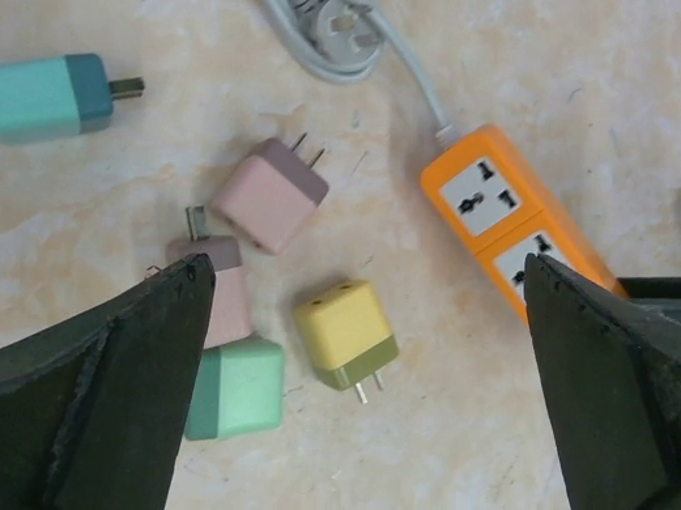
Would a rightward swipe starting at the orange plastic power strip, as seen by the camera, head toward the yellow plug @ [344, 327]?
(1) no
(2) yes
(1) no
Which way would a fan aimed from the pink plug @ [271, 195] at the orange plastic power strip push the air, right or left as seen by the camera?
(1) left
(2) right
(2) right
Scanning the photo from top to bottom, do you reach the orange plastic power strip after the yellow plug @ [344, 327]?
(1) no
(2) yes
(1) no
To crop the yellow plug @ [344, 327] out of the photo while keeping the orange plastic power strip, which edge should you trim from: top or bottom?
(1) top
(2) bottom
(2) bottom
